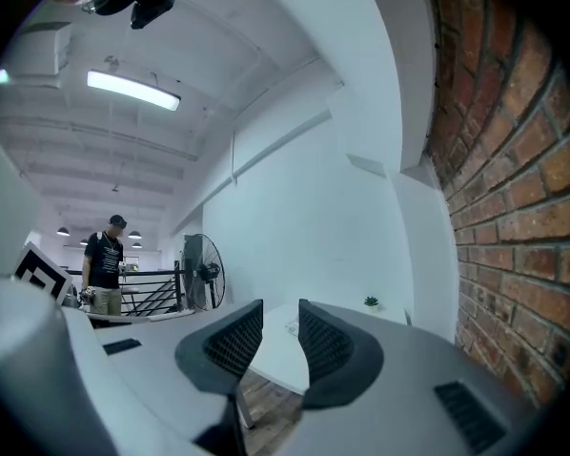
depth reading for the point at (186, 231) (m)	3.38
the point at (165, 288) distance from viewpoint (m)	2.87
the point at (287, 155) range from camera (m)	1.14
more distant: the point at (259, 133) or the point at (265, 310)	point at (259, 133)
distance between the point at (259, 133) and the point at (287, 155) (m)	0.51
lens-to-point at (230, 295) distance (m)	1.47
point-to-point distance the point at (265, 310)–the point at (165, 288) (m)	3.46
